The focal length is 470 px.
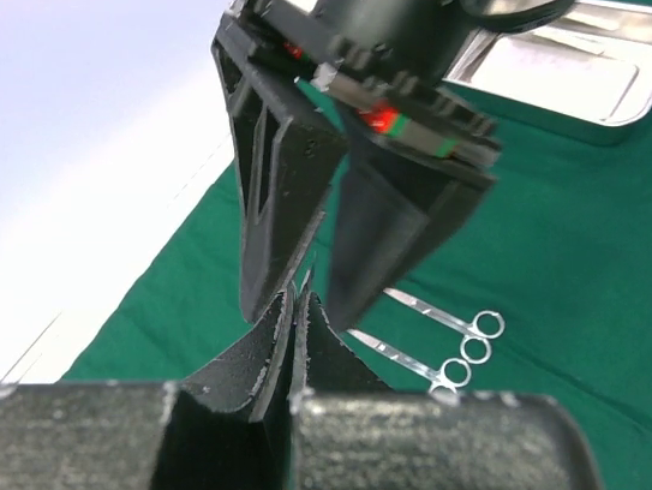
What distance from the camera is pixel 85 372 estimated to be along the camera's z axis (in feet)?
1.92

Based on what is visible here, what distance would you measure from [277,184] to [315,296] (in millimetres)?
37

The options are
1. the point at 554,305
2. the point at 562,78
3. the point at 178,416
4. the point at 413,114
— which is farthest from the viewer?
the point at 562,78

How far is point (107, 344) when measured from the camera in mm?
594

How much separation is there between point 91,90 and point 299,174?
513 mm

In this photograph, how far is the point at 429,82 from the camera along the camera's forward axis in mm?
166

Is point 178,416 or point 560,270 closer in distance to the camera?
point 178,416

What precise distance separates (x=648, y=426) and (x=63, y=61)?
0.67m

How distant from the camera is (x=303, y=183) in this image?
0.15 metres

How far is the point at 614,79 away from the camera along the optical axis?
53.0 cm

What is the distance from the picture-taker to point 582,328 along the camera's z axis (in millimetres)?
432

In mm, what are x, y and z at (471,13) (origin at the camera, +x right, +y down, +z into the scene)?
(49, -77, 158)

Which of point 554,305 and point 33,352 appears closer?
point 554,305

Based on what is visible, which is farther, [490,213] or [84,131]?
[84,131]

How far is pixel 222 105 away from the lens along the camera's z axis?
70.3 cm

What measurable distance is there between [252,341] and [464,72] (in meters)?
0.59

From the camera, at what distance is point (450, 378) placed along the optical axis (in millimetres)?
449

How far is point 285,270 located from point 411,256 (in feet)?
0.16

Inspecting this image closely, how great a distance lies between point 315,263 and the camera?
1.794 feet

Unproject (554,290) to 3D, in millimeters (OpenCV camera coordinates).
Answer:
(219, 43, 453)

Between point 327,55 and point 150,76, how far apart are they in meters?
0.54

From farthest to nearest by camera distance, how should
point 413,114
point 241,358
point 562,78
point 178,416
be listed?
point 562,78
point 413,114
point 241,358
point 178,416

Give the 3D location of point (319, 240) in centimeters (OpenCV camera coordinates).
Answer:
(-0.7, -0.5, 55.9)
